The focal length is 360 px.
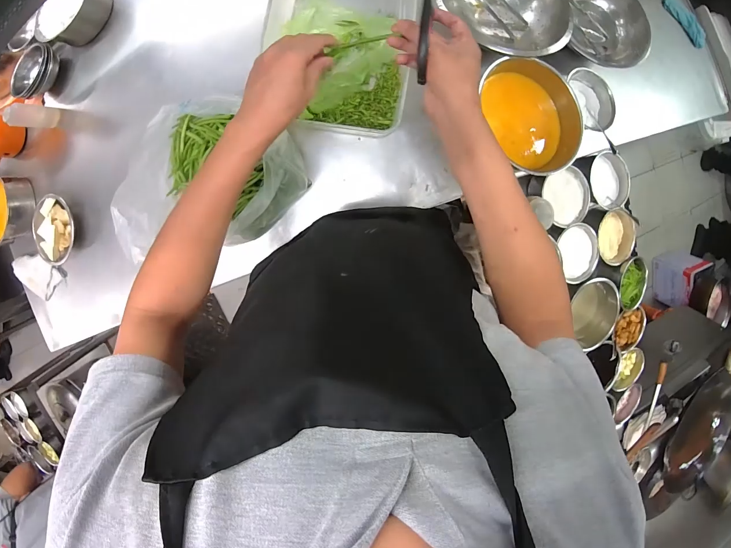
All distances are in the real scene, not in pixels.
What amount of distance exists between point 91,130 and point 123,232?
416 millimetres

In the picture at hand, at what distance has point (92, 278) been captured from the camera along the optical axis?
2.284ft

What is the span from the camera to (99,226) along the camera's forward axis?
0.658m

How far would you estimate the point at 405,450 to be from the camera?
0.572ft

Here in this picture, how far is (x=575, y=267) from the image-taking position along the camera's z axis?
2.262ft

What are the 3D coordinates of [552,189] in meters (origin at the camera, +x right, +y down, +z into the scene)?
(0.373, -0.163, 0.619)

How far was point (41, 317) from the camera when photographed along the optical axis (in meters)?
0.711

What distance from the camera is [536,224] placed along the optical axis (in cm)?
35.7

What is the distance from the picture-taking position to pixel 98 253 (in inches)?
26.88

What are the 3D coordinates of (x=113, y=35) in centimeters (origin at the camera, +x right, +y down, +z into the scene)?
(-56.3, -58.3, 54.2)

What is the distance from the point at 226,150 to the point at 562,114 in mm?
554

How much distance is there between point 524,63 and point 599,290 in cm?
54.2

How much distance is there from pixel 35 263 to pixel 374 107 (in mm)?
943

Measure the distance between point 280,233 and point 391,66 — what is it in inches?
15.26

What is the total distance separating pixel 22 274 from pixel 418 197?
104.9cm

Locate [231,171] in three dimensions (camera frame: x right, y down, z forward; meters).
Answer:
(-0.136, -0.107, 0.340)

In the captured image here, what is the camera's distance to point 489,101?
1.749 ft

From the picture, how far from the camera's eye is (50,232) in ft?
1.964
